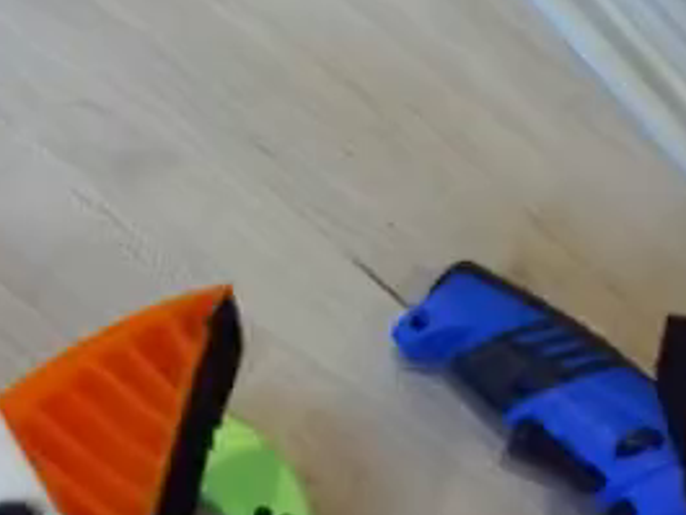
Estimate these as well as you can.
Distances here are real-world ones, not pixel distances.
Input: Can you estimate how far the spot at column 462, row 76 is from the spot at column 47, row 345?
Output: roughly 20.1cm
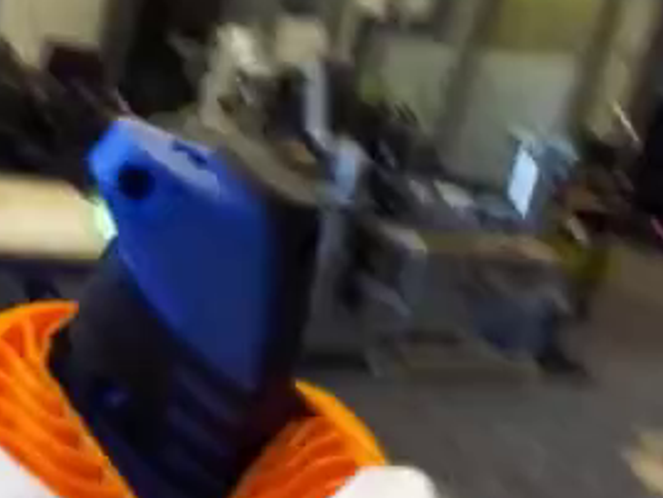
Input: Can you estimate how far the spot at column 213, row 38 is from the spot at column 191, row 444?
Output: roughly 592.0cm
